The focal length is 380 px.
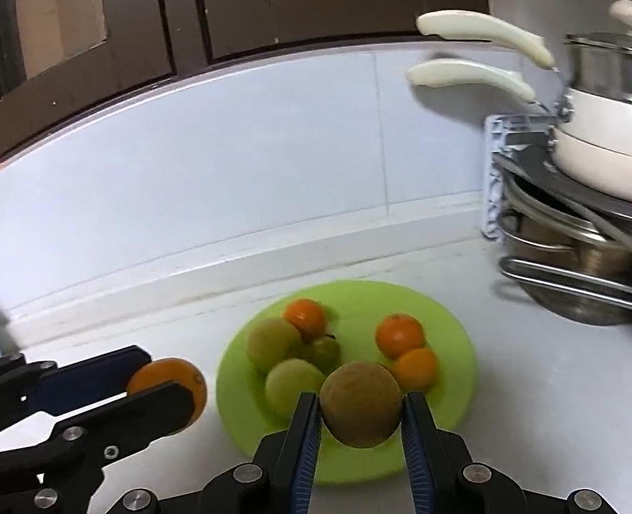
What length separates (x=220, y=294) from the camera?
0.460 metres

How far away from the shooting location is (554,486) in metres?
0.186

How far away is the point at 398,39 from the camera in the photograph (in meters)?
0.403

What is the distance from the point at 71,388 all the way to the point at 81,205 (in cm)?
34.1

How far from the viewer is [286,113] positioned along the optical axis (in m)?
0.379

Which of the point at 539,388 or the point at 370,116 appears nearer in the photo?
the point at 539,388

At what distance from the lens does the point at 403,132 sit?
0.405 m

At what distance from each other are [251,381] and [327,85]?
0.303m

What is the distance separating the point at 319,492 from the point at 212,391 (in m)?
0.147

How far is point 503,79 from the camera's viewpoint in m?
0.300

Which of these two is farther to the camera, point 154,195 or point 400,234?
point 400,234

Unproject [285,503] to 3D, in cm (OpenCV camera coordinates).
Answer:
(-0.8, 5.3, 6.9)

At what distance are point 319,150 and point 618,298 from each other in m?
0.335

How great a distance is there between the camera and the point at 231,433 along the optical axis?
26.2cm

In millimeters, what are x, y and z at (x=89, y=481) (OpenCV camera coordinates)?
(-67, 59, 77)

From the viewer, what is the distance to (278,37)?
1.281 feet

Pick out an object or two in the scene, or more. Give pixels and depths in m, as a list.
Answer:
- round brown fruit (360, 403): 0.104 m
- white counter (539, 400): 0.251 m

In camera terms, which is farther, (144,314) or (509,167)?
(144,314)
